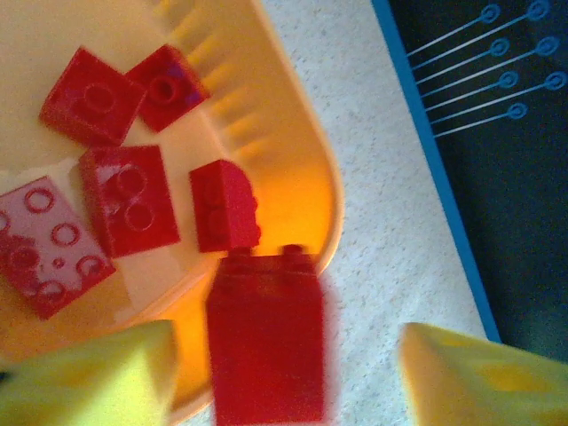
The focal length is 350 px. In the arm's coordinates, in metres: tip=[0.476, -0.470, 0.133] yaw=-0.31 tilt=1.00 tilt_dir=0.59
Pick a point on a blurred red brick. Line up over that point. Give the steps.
Blurred red brick: pixel (266, 343)
Spot straight below the gripper: (288, 339)
Offset right in the image ≈ -0.006 m
Offset up in the image ≈ -0.001 m
Image right, in the arm's axes = (cos(yaw), sin(yaw)) = (cos(-0.31), sin(-0.31)) = (0.952, -0.305)
Image up, in the arm's axes = (-sin(yaw), cos(yaw)) = (0.305, 0.952)
Move = offset right × image right + offset up × image up = -0.006 × (0.952, -0.305) + (-0.001) × (0.305, 0.952) = (-0.006, 0.001) m
Target = tip + move = (0.476, -0.470) + (-0.006, 0.001) = (0.470, -0.469) m
Length of the move = √((-0.006)² + 0.001²) = 0.006 m
Lined up before moving (within 0.02 m)? 0.006 < 0.02, so yes
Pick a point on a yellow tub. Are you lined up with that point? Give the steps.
Yellow tub: pixel (327, 204)
Spot straight below the gripper: (288, 339)
Offset right in the image ≈ 0.073 m
Offset up in the image ≈ 0.060 m
Image right, in the arm's axes = (cos(yaw), sin(yaw)) = (cos(-0.31), sin(-0.31)) = (0.952, -0.305)
Image up, in the arm's axes = (-sin(yaw), cos(yaw)) = (0.305, 0.952)
Move = offset right × image right + offset up × image up = 0.073 × (0.952, -0.305) + 0.060 × (0.305, 0.952) = (0.088, 0.035) m
Target = tip + move = (0.476, -0.470) + (0.088, 0.035) = (0.564, -0.435) m
Length of the move = √(0.088² + 0.035²) = 0.095 m
Lined up (within 0.02 m)? 0.095 ≥ 0.02, so no
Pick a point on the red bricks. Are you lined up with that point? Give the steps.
Red bricks: pixel (129, 200)
Spot straight below the gripper: (288, 339)
Offset right in the image ≈ -0.019 m
Offset up in the image ≈ 0.053 m
Image right, in the arm's axes = (cos(yaw), sin(yaw)) = (cos(-0.31), sin(-0.31)) = (0.952, -0.305)
Image up, in the arm's axes = (-sin(yaw), cos(yaw)) = (0.305, 0.952)
Move = offset right × image right + offset up × image up = -0.019 × (0.952, -0.305) + 0.053 × (0.305, 0.952) = (-0.002, 0.056) m
Target = tip + move = (0.476, -0.470) + (-0.002, 0.056) = (0.474, -0.414) m
Length of the move = √((-0.002)² + 0.056²) = 0.056 m
Lined up (within 0.02 m)? 0.056 ≥ 0.02, so no
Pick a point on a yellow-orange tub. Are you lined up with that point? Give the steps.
Yellow-orange tub: pixel (301, 151)
Spot straight below the gripper: (288, 339)
Offset right in the image ≈ 0.060 m
Offset up in the image ≈ 0.091 m
Image right, in the arm's axes = (cos(yaw), sin(yaw)) = (cos(-0.31), sin(-0.31)) = (0.952, -0.305)
Image up, in the arm's axes = (-sin(yaw), cos(yaw)) = (0.305, 0.952)
Move = offset right × image right + offset up × image up = 0.060 × (0.952, -0.305) + 0.091 × (0.305, 0.952) = (0.085, 0.068) m
Target = tip + move = (0.476, -0.470) + (0.085, 0.068) = (0.561, -0.402) m
Length of the move = √(0.085² + 0.068²) = 0.109 m
Lined up (within 0.02 m)? 0.109 ≥ 0.02, so no
